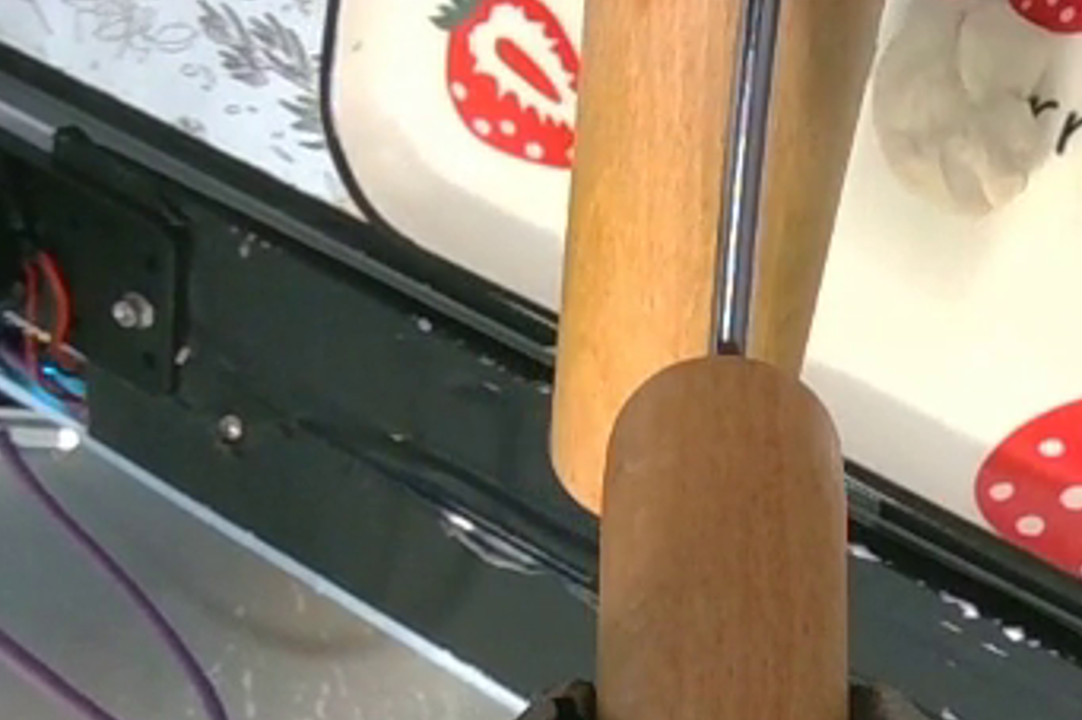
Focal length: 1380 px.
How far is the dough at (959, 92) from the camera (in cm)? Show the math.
Real span ≈ 4.9 cm
Opposite edges: (959, 4), (959, 210)
Span in the image = 210 - 4 = 206 px
Depth = focal length * real span / span in the image = 1380 * 4.9 / 206 = 32.8 cm
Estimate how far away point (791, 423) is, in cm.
15.5
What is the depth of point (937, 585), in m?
0.396
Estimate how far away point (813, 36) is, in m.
0.176
